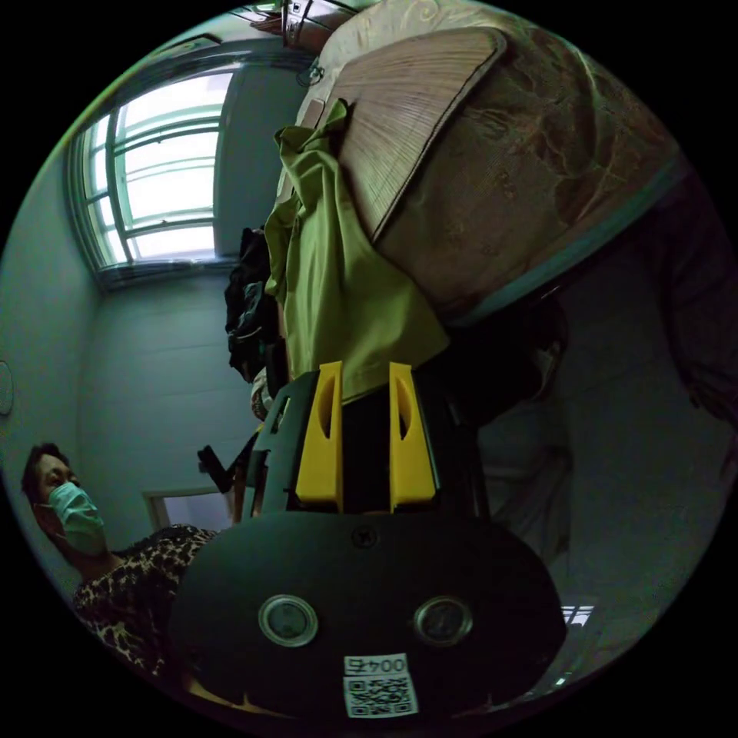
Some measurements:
Depth to point (x=383, y=529), please. [cm] 4.6
